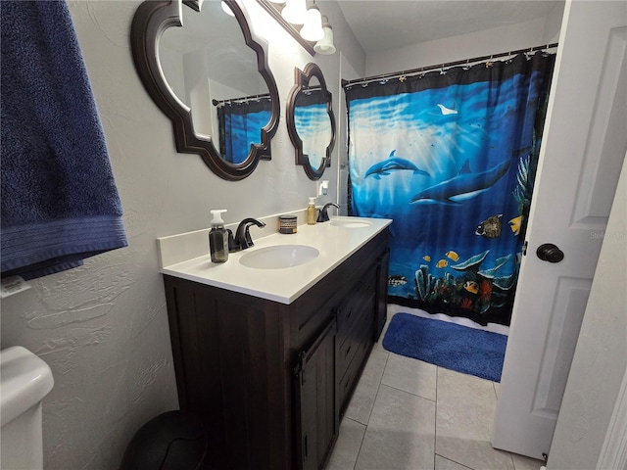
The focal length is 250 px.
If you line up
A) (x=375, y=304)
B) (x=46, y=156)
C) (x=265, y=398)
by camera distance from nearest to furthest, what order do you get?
(x=46, y=156)
(x=265, y=398)
(x=375, y=304)

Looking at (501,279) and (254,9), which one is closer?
(254,9)

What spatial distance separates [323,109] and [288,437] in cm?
187

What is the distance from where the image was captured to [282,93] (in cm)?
137

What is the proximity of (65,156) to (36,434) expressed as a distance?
524 millimetres

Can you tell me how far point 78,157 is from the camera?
0.51 m

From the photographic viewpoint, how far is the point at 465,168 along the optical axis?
1881mm

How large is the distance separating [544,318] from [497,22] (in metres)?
2.32

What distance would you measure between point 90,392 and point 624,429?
4.53 ft

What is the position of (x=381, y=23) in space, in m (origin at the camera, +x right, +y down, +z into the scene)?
(0.55, -1.70, 2.03)

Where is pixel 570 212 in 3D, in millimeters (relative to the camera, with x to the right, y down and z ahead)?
(893, -77, 877)

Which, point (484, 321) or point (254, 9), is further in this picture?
point (484, 321)

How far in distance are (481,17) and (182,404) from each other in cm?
309

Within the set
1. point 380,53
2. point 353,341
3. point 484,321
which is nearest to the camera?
point 353,341

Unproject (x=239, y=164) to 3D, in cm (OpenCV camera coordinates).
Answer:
(-32, -31, 110)

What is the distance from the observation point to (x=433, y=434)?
1212 millimetres

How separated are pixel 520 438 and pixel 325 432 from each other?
34.4 inches

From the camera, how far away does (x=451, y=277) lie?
2.08 m

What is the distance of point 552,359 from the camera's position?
3.30 feet

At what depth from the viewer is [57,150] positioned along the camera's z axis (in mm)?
483

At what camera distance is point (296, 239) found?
1306mm

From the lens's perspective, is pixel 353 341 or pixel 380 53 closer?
pixel 353 341

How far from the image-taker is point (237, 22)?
3.46 ft
